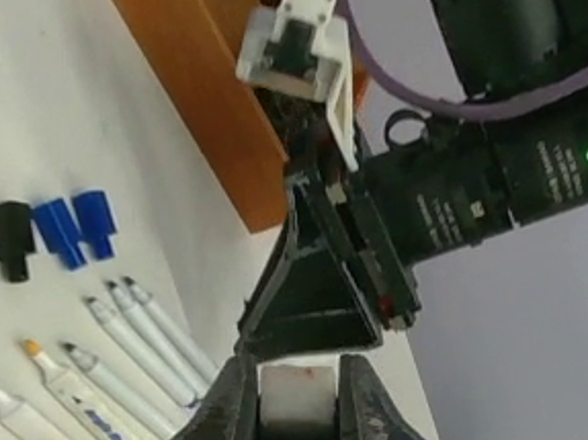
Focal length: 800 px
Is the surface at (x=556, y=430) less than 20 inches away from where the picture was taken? No
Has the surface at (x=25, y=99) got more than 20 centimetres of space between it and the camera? Yes
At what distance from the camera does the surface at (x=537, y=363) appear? ~77.9 centimetres
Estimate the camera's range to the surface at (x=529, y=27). ~33.6 centimetres
